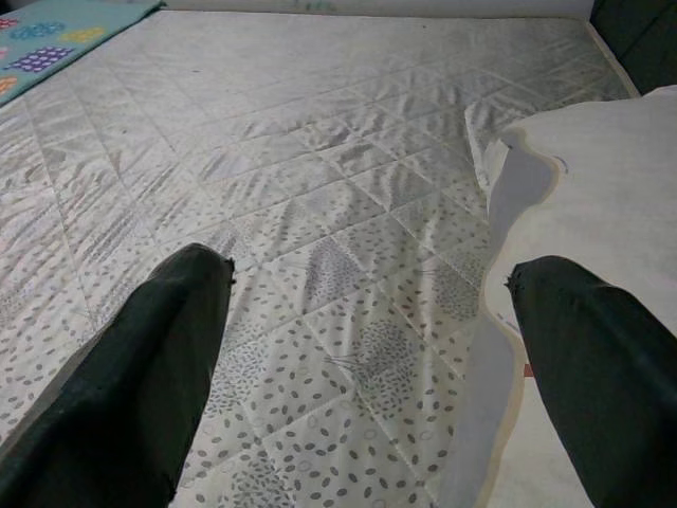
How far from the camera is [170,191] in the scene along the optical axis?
64.6 cm

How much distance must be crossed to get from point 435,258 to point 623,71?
66.9 centimetres

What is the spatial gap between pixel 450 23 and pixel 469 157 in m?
0.63

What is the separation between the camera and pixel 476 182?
641 mm

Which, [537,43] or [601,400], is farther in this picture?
[537,43]

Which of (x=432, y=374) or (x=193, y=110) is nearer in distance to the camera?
(x=432, y=374)

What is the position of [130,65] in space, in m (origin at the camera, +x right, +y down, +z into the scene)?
(-0.498, -0.438, 1.018)

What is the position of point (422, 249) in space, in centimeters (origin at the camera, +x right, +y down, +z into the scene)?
(10.4, 0.0, 54.3)

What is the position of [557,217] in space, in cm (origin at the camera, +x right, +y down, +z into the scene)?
(18.7, -2.7, 36.9)

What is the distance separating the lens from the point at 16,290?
1.688ft

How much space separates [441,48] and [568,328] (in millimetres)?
1065

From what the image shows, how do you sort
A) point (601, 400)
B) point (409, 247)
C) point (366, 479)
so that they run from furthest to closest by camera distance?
point (409, 247)
point (366, 479)
point (601, 400)

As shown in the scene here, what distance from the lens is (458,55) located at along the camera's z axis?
97.2 centimetres

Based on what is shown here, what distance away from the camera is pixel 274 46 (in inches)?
41.95

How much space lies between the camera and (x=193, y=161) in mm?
702

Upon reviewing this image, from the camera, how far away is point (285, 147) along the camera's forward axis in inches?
28.41

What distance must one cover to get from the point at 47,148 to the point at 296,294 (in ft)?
1.92

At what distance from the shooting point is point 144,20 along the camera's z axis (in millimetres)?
1255

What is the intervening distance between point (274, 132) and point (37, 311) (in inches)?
17.67

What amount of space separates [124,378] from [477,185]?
2.074ft

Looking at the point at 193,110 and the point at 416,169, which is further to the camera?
the point at 193,110

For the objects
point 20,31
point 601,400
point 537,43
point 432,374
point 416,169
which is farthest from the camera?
point 20,31

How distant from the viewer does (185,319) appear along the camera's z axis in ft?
0.24
